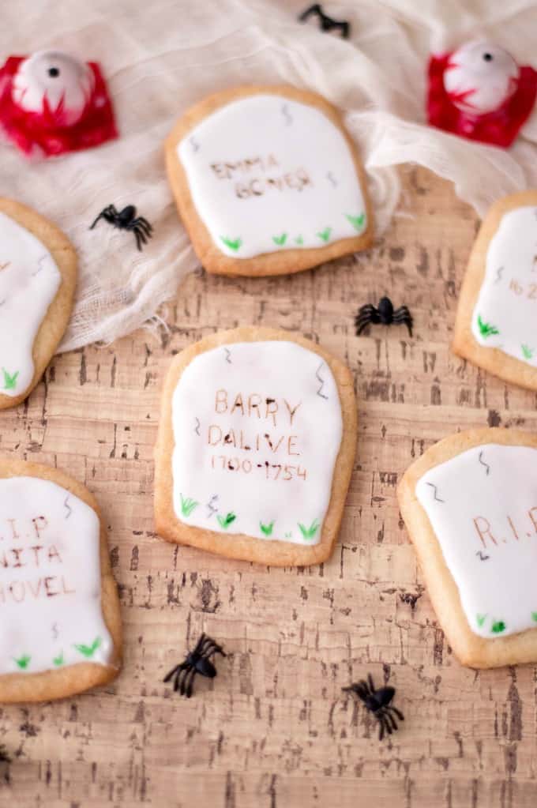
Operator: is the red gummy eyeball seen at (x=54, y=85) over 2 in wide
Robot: Nope.
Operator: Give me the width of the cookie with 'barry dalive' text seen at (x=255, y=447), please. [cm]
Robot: 7.1 cm.
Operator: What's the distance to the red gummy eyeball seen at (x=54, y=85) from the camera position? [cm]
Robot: 53.3 cm.
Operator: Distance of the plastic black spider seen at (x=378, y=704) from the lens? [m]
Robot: 0.475 m.
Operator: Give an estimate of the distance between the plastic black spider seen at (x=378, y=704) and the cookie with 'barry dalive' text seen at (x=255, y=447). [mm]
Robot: 101 mm.
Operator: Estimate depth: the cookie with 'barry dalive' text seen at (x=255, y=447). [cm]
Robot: 50.4 cm.
